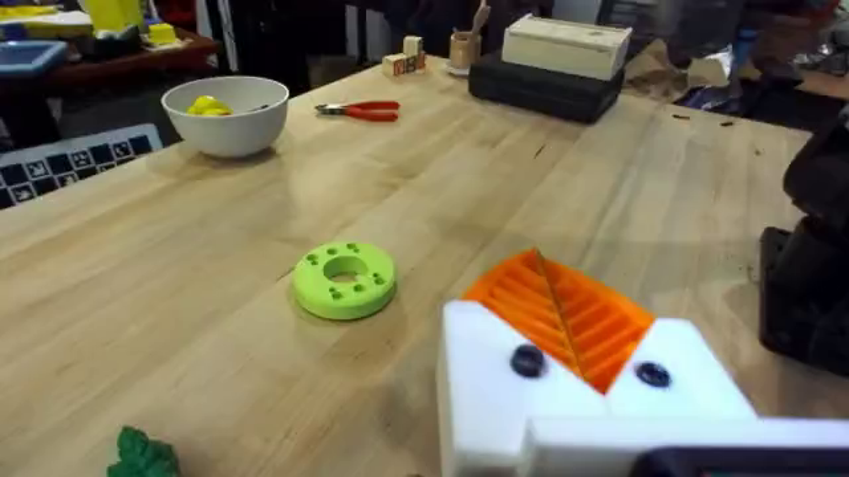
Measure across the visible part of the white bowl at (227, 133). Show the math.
Physical size ≈ 13.3 cm
Opposite edges: (169, 117), (285, 117)
Size in the image = 285 - 169 = 116 px
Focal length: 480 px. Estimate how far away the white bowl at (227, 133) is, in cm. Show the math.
Distance = focal length · physical size / size in the image = 480 · 13.3 / 116 = 55.0 cm
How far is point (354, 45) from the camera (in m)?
3.249
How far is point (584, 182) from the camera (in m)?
0.613
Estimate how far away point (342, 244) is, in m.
0.448
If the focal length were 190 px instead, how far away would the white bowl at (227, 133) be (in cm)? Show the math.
Distance = focal length · physical size / size in the image = 190 · 13.3 / 116 = 21.8 cm
